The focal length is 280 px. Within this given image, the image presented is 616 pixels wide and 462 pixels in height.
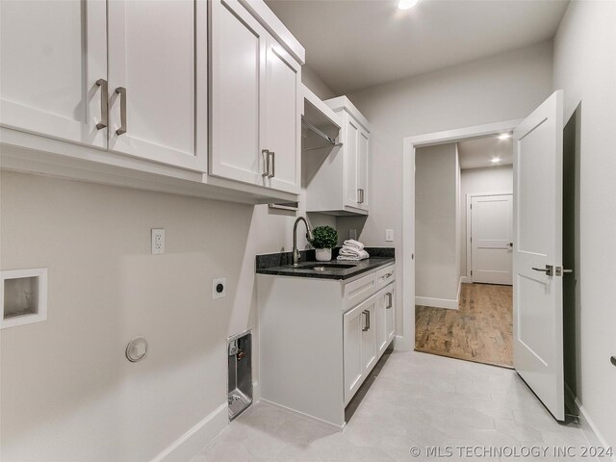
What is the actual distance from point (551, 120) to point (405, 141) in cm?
121

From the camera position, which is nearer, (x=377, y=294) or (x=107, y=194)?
(x=107, y=194)

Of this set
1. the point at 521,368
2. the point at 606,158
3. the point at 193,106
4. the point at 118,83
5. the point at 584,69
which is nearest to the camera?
the point at 118,83

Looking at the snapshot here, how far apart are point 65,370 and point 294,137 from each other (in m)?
1.48

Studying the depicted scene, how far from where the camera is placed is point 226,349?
5.57 ft

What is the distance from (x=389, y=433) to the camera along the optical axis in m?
1.62

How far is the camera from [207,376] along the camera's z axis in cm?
158

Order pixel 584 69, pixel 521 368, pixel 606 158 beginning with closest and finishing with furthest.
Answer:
pixel 606 158, pixel 584 69, pixel 521 368

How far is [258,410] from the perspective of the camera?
1.84m

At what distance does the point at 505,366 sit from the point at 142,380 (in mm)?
2726

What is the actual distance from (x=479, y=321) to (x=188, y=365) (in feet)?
11.8

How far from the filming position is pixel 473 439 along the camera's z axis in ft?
5.16

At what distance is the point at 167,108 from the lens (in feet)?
3.24

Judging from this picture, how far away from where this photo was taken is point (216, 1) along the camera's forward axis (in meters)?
1.15

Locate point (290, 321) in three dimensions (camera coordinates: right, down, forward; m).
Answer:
(-0.11, 0.58, 1.81)

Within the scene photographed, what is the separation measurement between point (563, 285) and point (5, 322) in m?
2.96

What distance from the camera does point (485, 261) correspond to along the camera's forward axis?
6441 mm

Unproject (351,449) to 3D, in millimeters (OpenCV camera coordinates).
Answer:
(229, 1147, 1492)

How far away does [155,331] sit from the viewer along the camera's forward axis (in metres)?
1.32

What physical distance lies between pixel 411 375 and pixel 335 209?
4.86 ft

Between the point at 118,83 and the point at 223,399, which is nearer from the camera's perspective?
the point at 118,83

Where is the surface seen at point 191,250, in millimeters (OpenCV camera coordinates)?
(-607, 102, 1479)

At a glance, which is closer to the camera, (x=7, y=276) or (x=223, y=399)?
(x=7, y=276)
